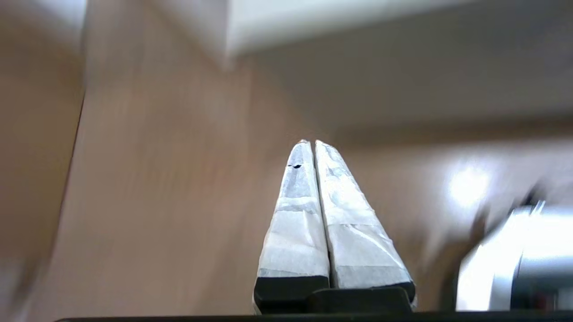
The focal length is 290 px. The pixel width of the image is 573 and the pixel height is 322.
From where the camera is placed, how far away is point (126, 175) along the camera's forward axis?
1.271 m

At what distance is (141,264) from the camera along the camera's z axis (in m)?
1.159

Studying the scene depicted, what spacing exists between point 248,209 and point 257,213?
3.6cm

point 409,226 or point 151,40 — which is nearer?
point 409,226

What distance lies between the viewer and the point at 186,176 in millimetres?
1149

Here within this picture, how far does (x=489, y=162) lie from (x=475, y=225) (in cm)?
18.0

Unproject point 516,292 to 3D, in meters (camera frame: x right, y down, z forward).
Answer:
(0.417, 0.228, 0.529)

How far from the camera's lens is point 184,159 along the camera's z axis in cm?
116.8

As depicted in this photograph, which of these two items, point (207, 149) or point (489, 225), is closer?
point (489, 225)

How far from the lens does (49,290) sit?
1.318 meters

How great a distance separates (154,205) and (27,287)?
81.6 cm

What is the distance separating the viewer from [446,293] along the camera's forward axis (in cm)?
77.2

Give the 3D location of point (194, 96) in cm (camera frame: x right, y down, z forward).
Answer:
(-38.8, -29.6, 122.0)

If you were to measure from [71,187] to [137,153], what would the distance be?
0.441 metres

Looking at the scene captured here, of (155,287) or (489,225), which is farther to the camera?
(155,287)

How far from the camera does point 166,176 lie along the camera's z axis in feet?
3.893

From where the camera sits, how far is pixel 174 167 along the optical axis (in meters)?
1.178

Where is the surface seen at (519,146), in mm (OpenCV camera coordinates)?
(629, -56, 786)

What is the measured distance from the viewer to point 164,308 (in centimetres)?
107.6

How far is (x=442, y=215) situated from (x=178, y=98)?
42.77 inches

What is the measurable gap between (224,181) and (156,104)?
1.714 feet
